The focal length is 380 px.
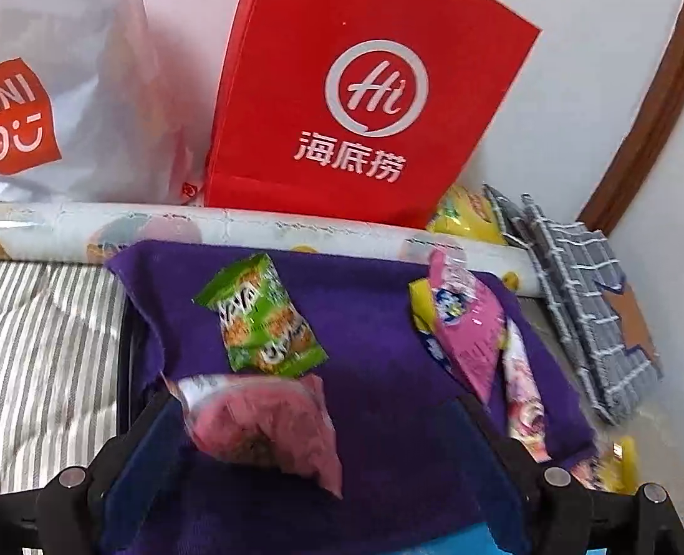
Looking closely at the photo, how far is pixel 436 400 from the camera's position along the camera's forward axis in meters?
0.26

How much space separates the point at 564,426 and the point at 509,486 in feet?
0.82

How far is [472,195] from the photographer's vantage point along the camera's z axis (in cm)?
48.6

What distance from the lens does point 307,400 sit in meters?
0.18

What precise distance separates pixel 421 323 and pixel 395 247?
73 mm

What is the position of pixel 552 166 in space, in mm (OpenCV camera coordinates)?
(354, -187, 553)

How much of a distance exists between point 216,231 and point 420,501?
0.22 meters

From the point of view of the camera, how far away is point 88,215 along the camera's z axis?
0.711 feet

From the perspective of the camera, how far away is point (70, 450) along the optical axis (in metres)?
0.15

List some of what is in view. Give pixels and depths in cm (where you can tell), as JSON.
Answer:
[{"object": "red paper bag", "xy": [351, 93], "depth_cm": 27.3}, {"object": "white Miniso bag", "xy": [10, 68]}, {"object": "green packet", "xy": [259, 317], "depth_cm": 21.1}, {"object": "dark pink packet", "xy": [259, 423], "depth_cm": 15.2}, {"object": "purple cloth", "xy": [371, 312], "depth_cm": 30.3}, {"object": "rolled mat", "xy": [71, 231], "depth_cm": 21.0}]

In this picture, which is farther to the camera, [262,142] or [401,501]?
[262,142]

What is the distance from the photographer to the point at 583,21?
375 millimetres

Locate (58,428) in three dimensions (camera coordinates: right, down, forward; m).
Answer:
(-0.152, 0.081, 0.153)

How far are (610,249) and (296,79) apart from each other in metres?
0.56

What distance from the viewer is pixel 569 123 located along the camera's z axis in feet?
1.64

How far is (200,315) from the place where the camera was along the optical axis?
23.9cm

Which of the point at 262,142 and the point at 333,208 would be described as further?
the point at 333,208

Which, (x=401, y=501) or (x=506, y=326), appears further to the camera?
(x=506, y=326)
